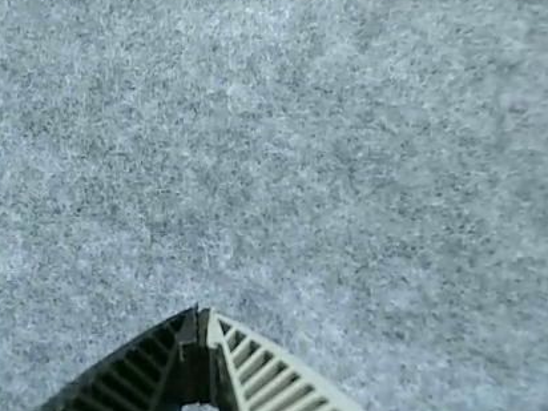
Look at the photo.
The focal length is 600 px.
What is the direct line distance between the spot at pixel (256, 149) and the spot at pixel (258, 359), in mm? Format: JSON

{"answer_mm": 57}

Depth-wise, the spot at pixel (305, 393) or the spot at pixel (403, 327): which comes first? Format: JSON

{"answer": "spot at pixel (305, 393)"}

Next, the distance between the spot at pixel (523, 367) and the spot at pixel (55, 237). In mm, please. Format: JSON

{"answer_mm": 110}

